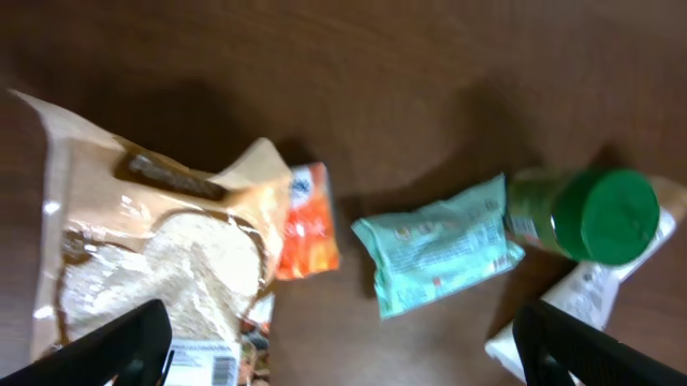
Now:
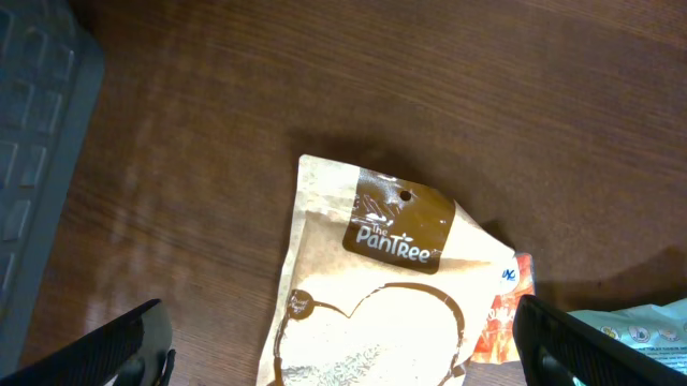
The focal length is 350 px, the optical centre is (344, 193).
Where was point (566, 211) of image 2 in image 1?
[367, 122]
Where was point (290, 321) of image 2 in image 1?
[68, 267]
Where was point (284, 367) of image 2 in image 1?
[70, 321]
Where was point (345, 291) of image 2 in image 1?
[127, 225]
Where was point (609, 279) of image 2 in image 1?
[410, 184]
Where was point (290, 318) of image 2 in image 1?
[67, 265]
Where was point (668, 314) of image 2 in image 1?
[452, 208]
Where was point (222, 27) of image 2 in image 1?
out of view
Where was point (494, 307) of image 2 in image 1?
[291, 221]
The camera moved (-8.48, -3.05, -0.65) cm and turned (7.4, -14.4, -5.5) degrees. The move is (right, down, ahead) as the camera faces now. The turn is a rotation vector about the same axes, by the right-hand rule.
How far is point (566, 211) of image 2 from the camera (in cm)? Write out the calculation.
Match in image 1: (367, 122)
Lens distortion: small
With the camera's turn undone = (367, 122) rotated by (-7.4, 14.4, 5.5) degrees = (462, 173)
Parallax in x = 462 - 566 = -104 px
Pixels from centre = 462 - 344 = 118 px
Depth = (focal length * move right - pixels from centre * move ahead) / parallax = (350 * (-8.48) - 118 * (-0.65)) / (-104) = (-2968 - (-76.7)) / (-104) = -2891.3 / (-104) = 27.8 cm
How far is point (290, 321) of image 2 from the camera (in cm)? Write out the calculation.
Match in image 1: (68, 267)
Lens distortion: small
With the camera's turn undone = (68, 267) rotated by (-7.4, 14.4, 5.5) degrees = (177, 281)
Parallax in x = 177 - 290 = -113 px
Pixels from centre = 177 - 344 = -167 px
Depth = (focal length * move right - pixels from centre * move ahead) / parallax = (350 * (-8.48) - (-167) * (-0.65)) / (-113) = (-2968 - 108.55) / (-113) = -3076.55 / (-113) = 27.2 cm
